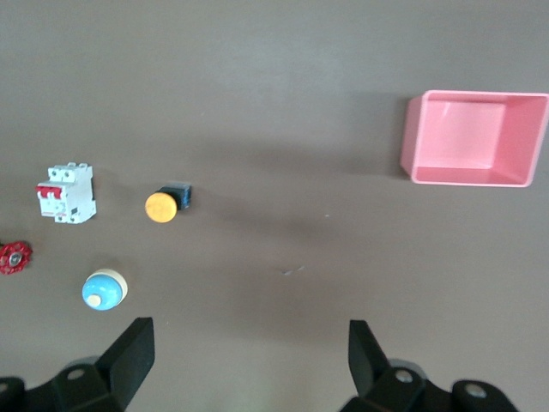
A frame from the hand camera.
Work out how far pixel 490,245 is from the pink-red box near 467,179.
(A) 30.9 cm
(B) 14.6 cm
(B) 14.6 cm
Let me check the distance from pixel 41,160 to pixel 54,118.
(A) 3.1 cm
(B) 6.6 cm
(B) 6.6 cm
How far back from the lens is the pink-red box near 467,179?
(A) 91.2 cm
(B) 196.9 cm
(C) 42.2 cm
(C) 42.2 cm
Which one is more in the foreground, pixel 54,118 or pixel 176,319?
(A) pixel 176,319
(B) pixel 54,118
(B) pixel 54,118
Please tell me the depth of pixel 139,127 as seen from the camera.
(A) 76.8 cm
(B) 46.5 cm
(B) 46.5 cm
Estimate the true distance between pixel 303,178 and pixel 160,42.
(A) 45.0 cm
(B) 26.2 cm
(B) 26.2 cm
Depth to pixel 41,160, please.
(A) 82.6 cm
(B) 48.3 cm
(B) 48.3 cm
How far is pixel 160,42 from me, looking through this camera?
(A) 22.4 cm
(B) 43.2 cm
(B) 43.2 cm
